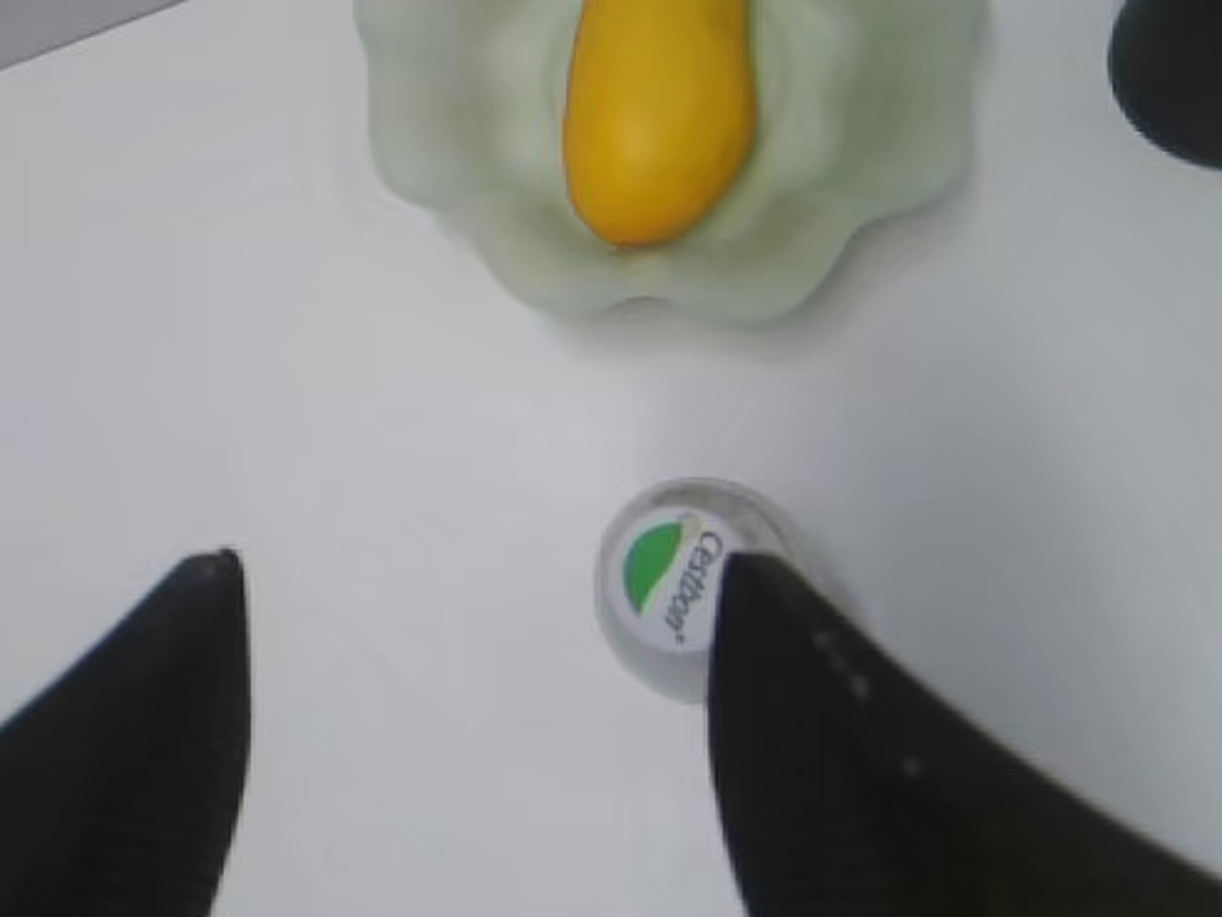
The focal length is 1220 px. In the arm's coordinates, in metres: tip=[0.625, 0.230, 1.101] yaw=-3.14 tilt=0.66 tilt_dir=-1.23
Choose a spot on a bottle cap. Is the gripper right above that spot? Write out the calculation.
Bottle cap: at (676, 585)
Where the gripper would land: (631, 631)
Gap right in the image: about 0.010 m
Gap up in the image: about 0.010 m
Image right, in the arm's axes = (cos(yaw), sin(yaw)) = (cos(-3.14), sin(-3.14)) = (-1.000, -0.002)
Image up, in the arm's axes = (-sin(yaw), cos(yaw)) = (0.002, -1.000)
Move = gap right * image right + gap up * image up = 0.010 * (-1.000, -0.002) + 0.010 * (0.002, -1.000) = (-0.010, -0.010) m
Goal = tip + move = (0.625, 0.230) + (-0.010, -0.010) = (0.615, 0.220) m
Distance to move = sqrt((-0.010)^2 + (-0.010)^2) = 0.014 m
Lined up (within 0.02 m)? 0.014 < 0.02, so yes
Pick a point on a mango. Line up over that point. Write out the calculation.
Mango: at (659, 70)
Where the gripper would land: (631, 631)
Gap right in the image: about 0.002 m
Gap up in the image: about 0.184 m
Image right, in the arm's axes = (cos(yaw), sin(yaw)) = (cos(-3.14), sin(-3.14)) = (-1.000, -0.002)
Image up, in the arm's axes = (-sin(yaw), cos(yaw)) = (0.002, -1.000)
Move = gap right * image right + gap up * image up = 0.002 * (-1.000, -0.002) + 0.184 * (0.002, -1.000) = (-0.002, -0.184) m
Goal = tip + move = (0.625, 0.230) + (-0.002, -0.184) = (0.623, 0.046) m
Distance to move = sqrt((-0.002)^2 + (-0.184)^2) = 0.184 m
Lined up to begin with (within 0.02 m)? 0.184 >= 0.02, so no
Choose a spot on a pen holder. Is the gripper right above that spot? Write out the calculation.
Pen holder: at (1193, 11)
Where the gripper would land: (631, 631)
Gap right in the image: about 0.155 m
Gap up in the image: about 0.174 m
Image right, in the arm's axes = (cos(yaw), sin(yaw)) = (cos(-3.14), sin(-3.14)) = (-1.000, -0.002)
Image up, in the arm's axes = (-sin(yaw), cos(yaw)) = (0.002, -1.000)
Move = gap right * image right + gap up * image up = 0.155 * (-1.000, -0.002) + 0.174 * (0.002, -1.000) = (-0.155, -0.174) m
Goal = tip + move = (0.625, 0.230) + (-0.155, -0.174) = (0.470, 0.056) m
Distance to move = sqrt((-0.155)^2 + (-0.174)^2) = 0.233 m
Lined up (within 0.02 m)? 0.233 >= 0.02, so no
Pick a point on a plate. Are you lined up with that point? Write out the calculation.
Plate: at (448, 38)
Where the gripper would land: (631, 631)
Gap right in the image: about -0.077 m
Gap up in the image: about 0.216 m
Image right, in the arm's axes = (cos(yaw), sin(yaw)) = (cos(-3.14), sin(-3.14)) = (-1.000, -0.002)
Image up, in the arm's axes = (-sin(yaw), cos(yaw)) = (0.002, -1.000)
Move = gap right * image right + gap up * image up = -0.077 * (-1.000, -0.002) + 0.216 * (0.002, -1.000) = (0.077, -0.216) m
Goal = tip + move = (0.625, 0.230) + (0.077, -0.216) = (0.702, 0.014) m
Distance to move = sqrt(0.077^2 + (-0.216)^2) = 0.229 m
Lined up (within 0.02 m)? 0.229 >= 0.02, so no
